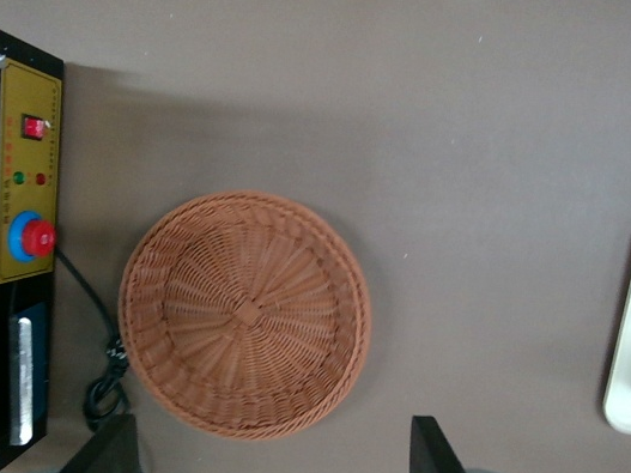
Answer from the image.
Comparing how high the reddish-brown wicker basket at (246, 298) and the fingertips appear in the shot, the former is higher.
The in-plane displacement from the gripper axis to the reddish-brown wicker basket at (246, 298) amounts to 6.6 cm to the left and 4.4 cm down.
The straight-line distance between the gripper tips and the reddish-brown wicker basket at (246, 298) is 40.9 cm.
